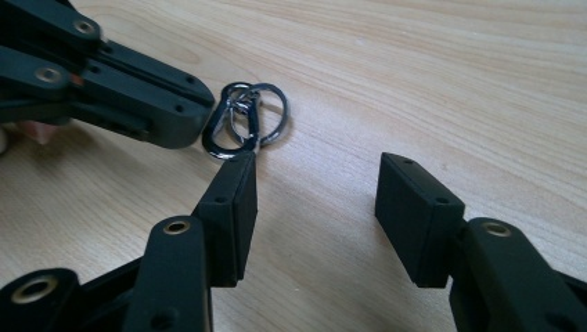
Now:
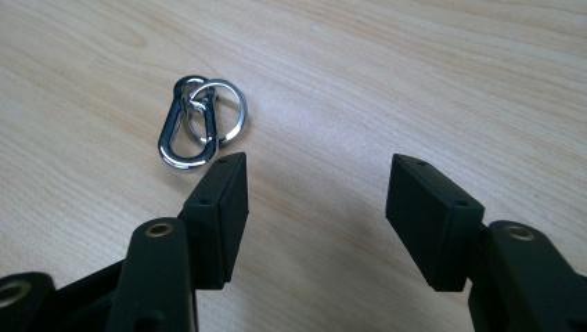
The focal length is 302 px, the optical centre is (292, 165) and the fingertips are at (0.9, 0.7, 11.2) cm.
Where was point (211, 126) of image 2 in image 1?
[253, 123]
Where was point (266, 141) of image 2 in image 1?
[306, 141]
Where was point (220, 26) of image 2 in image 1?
[268, 45]
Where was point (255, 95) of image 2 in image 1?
[298, 101]
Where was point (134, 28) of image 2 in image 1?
[191, 49]
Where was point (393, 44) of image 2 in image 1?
[439, 54]
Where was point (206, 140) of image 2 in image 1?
[248, 137]
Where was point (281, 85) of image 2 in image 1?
[324, 91]
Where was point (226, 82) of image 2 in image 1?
[270, 86]
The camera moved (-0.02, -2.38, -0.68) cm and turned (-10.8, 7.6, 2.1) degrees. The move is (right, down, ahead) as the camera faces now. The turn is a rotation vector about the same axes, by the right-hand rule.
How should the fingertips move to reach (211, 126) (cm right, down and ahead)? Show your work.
Match in image 1: (253, 123)
Lens distortion: small
Corrected for the turn = (253, 123) rotated by (10.8, -7.6, -2.1) degrees = (206, 63)
Parallax in y = 63 - 126 = -63 px
Pixels from centre = 63 - 165 = -102 px
Depth = (focal length × move down - pixels from centre × move ahead) / parallax = (302 × (-2.38) - (-102) × (-0.68)) / (-63) = (-718.76 - 69.36) / (-63) = -788.12 / (-63) = 12.5 cm
Right of the camera = (x - centre x) × depth / focal length = (211 - 292) × 12.5 / 302 = -3.4 cm
Down from the camera = (y - centre y) × depth / focal length = (126 - 165) × 12.5 / 302 = -1.6 cm
Offset = (right, down, depth) - fingertips = (-3.4, -1.6, 12.5) - (0.9, 0.7, 11.2) = (-4.3, -2.3, 1.3) cm
Is that point where the fingertips would close? no
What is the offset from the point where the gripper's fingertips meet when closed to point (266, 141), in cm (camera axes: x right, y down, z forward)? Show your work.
Match in image 1: (306, 141)
Lens distortion: small
Corrected for the turn = (306, 141) rotated by (10.8, -7.6, -2.1) degrees = (264, 82)
Parallax in y = 82 - 141 = -59 px
Pixels from centre = 82 - 165 = -83 px
Depth = (focal length × move down - pixels from centre × move ahead) / parallax = (302 × (-2.38) - (-83) × (-0.68)) / (-59) = (-718.76 - 56.44) / (-59) = -775.2 / (-59) = 13.1 cm
Right of the camera = (x - centre x) × depth / focal length = (266 - 292) × 13.1 / 302 = -1.1 cm
Down from the camera = (y - centre y) × depth / focal length = (141 - 165) × 13.1 / 302 = -1.0 cm
Offset = (right, down, depth) - fingertips = (-1.1, -1.0, 13.1) - (0.9, 0.7, 11.2) = (-2.0, -1.7, 1.9) cm
Is that point where the fingertips would close? no
